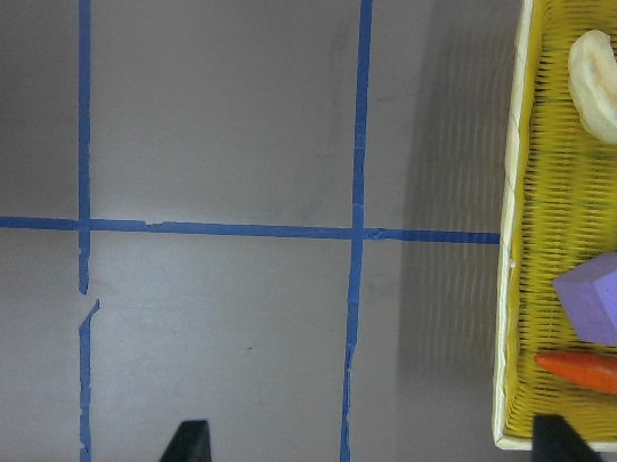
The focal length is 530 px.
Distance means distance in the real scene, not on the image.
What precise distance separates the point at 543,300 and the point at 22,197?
1.534ft

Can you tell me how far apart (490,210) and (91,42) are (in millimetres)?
375

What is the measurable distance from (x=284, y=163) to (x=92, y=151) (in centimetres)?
16.7

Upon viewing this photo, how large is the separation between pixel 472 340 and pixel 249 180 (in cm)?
24.7

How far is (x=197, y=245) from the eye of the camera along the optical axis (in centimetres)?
47.4

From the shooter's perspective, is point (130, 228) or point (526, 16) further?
point (130, 228)

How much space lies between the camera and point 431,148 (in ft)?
1.509

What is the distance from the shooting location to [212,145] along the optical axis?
46.6 centimetres

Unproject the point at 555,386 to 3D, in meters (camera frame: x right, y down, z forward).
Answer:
(0.221, 0.138, 0.462)

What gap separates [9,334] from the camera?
19.18 inches

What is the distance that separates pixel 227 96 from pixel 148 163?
0.091 meters

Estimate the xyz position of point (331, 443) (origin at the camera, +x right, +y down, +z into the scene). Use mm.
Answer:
(21, 196, 485)

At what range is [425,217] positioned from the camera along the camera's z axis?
1.526ft

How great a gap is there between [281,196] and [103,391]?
24.2 cm

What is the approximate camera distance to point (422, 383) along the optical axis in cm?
47.8

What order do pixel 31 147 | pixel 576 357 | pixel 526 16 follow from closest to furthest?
1. pixel 526 16
2. pixel 576 357
3. pixel 31 147

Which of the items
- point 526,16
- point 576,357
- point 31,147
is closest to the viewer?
point 526,16

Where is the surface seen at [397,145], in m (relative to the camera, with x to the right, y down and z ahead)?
(0.078, -0.075, 0.461)

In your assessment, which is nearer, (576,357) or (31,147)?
(576,357)

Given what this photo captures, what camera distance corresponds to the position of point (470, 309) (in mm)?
471

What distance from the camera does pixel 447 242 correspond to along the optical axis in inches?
18.37

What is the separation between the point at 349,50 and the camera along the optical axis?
0.455 m
